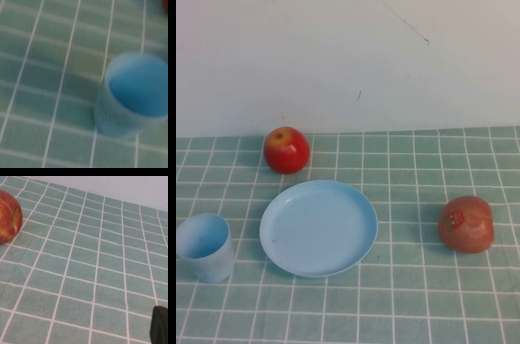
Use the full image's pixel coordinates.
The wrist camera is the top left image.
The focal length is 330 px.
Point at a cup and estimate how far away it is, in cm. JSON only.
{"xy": [139, 94], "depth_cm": 37.7}
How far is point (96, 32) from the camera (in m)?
0.471
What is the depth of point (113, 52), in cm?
45.7
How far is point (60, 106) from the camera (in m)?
0.389
